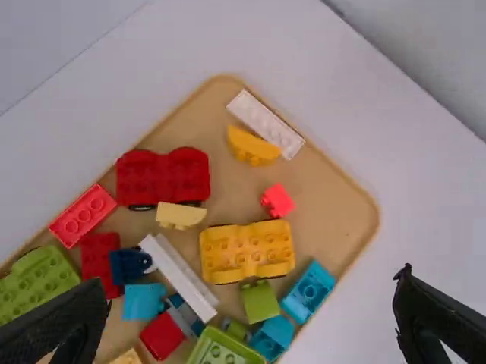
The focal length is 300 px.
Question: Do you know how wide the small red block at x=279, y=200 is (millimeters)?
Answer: Approx. 29 mm

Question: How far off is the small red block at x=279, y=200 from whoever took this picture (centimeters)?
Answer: Approx. 31.3 cm

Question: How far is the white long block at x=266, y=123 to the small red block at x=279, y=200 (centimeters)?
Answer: Approx. 9.6 cm

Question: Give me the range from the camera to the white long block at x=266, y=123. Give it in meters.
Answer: Approx. 0.348 m

